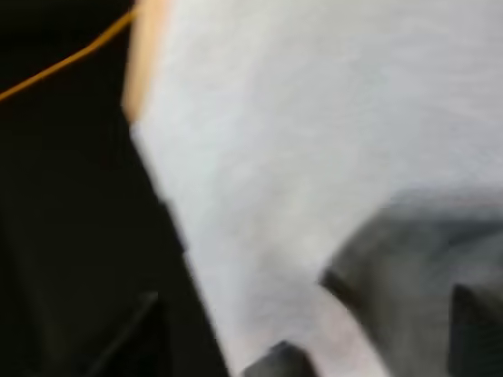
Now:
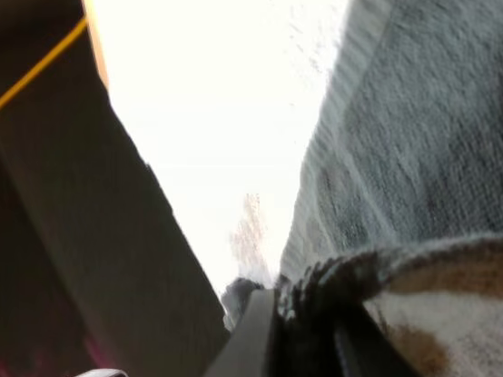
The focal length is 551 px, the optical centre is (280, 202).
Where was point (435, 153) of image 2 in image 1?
out of view
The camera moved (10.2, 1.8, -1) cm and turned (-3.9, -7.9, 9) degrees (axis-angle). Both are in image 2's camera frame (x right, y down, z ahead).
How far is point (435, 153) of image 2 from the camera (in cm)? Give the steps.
Same point in image 1: out of view, so can't triangulate
Depth ≈ 18.1 cm
